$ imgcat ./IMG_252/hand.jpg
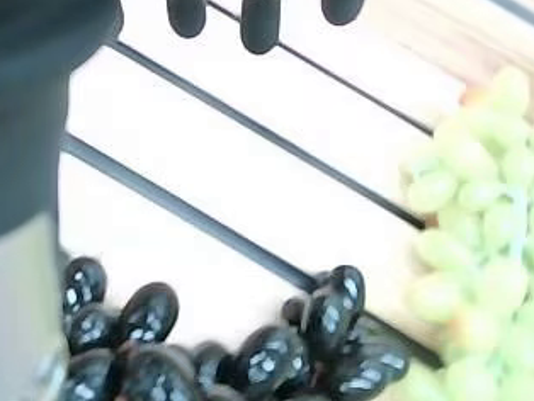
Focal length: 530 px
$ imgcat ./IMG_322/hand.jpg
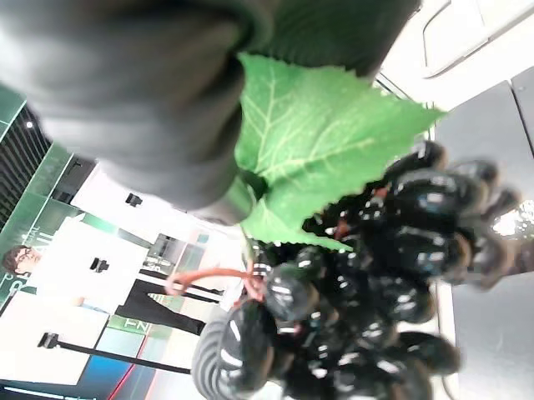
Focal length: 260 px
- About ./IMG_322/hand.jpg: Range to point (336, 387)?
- Point (336, 387) lies at roughly 4.1in from the camera.
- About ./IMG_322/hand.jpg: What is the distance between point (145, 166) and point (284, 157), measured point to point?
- Measured point to point, point (145, 166) and point (284, 157) are 2.1in apart.
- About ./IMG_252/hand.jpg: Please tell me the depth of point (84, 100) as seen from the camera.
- Relative to the camera, point (84, 100) sits at a depth of 11.3in.
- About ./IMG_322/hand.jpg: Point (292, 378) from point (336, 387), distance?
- Taking depth into account, point (292, 378) and point (336, 387) are 0.7in apart.
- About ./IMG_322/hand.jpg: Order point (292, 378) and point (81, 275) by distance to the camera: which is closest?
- Comparing point (292, 378) and point (81, 275), the smaller distance from the camera belongs to point (292, 378).
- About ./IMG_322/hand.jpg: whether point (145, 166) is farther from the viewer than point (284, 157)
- No
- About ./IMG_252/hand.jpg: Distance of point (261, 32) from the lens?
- Measured from the camera, point (261, 32) is 6.7in away.
